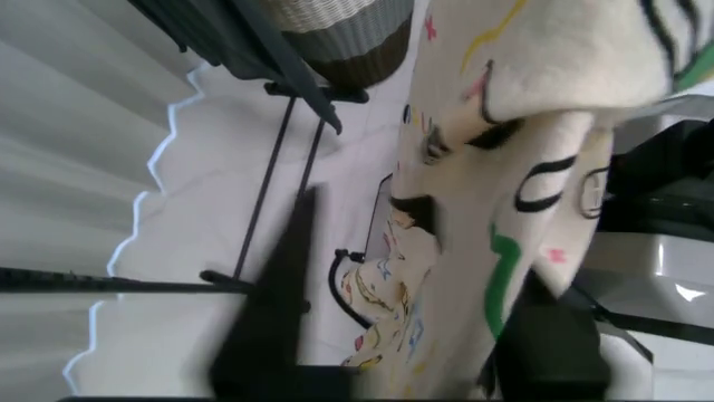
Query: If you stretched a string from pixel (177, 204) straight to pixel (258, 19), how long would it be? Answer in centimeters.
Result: 98.1 cm
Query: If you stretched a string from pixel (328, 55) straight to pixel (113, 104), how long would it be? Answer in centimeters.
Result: 75.8 cm
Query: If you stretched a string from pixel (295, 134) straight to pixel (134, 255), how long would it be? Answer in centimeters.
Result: 75.7 cm
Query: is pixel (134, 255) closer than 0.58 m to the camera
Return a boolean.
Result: false
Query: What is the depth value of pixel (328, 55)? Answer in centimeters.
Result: 105.7 cm
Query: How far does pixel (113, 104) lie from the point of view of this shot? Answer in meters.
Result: 1.205 m
